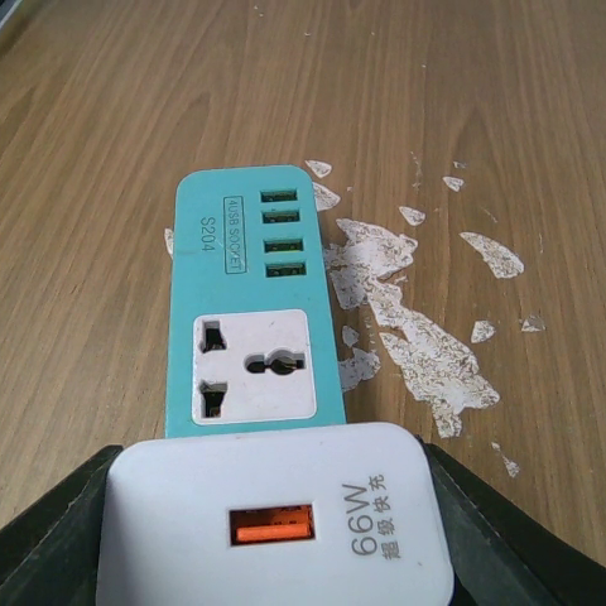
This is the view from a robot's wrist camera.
Question: Trimming the picture strip by strip from its top, does the white charger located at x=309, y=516 survive longer than the blue cube socket?
[A] yes [B] no
Answer: [A] yes

Question: Imagine walking toward the camera from a point far beyond both objects along its line of sight. Which would you reach first, the blue cube socket or the white charger?
[A] the white charger [B] the blue cube socket
Answer: [B] the blue cube socket

Question: Flicking between left and right images of a stereo camera here, which would appear to jump less: the white charger or the blue cube socket?
[A] the blue cube socket [B] the white charger
Answer: [A] the blue cube socket

